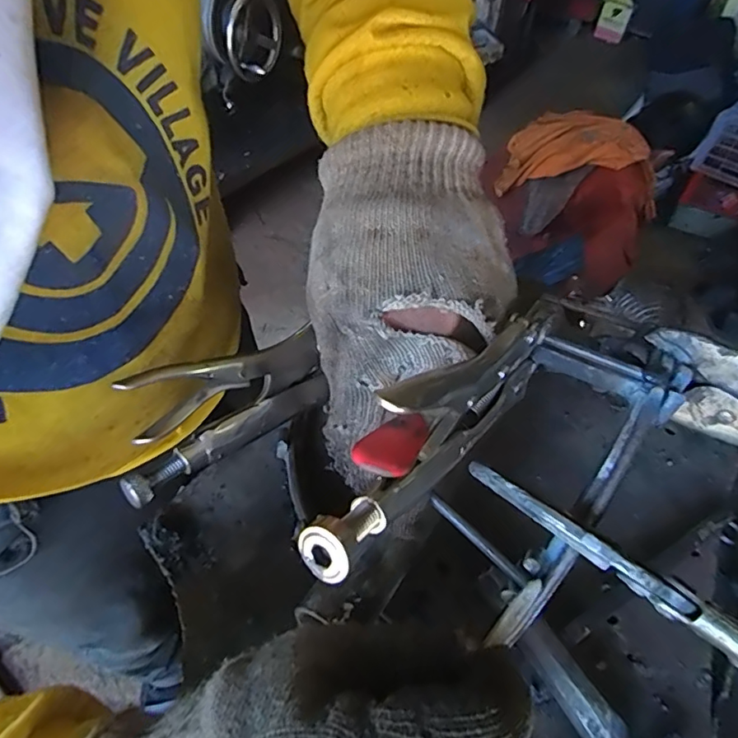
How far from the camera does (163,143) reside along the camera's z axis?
0.230m

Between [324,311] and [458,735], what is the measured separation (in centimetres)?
16.1

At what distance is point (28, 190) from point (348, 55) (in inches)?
5.52

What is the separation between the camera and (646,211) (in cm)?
145.9

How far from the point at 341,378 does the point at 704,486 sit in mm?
292

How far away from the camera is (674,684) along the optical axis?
0.278 meters

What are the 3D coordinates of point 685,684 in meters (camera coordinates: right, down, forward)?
(0.164, 0.164, 0.278)

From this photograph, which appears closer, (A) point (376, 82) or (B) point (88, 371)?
(A) point (376, 82)

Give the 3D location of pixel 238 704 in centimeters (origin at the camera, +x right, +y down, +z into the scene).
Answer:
(-3.8, 9.7, 15.6)

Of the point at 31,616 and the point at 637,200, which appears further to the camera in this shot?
the point at 637,200

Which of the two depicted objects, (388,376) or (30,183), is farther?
(388,376)

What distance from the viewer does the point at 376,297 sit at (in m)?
0.204

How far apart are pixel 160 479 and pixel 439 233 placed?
0.481 feet

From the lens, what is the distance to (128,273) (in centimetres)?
23.9

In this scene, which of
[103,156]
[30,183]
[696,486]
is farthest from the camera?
[696,486]

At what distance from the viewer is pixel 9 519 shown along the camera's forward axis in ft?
1.203

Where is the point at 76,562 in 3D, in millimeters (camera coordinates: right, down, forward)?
(-235, 156, 430)

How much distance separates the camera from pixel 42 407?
0.252 metres

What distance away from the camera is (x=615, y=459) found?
0.722 ft

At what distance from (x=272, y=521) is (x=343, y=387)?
0.404 ft

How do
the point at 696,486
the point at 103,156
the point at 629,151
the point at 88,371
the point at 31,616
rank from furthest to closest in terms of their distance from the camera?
the point at 629,151 > the point at 31,616 > the point at 696,486 > the point at 88,371 > the point at 103,156

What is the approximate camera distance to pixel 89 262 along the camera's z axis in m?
0.220

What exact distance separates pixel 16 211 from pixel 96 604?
415mm
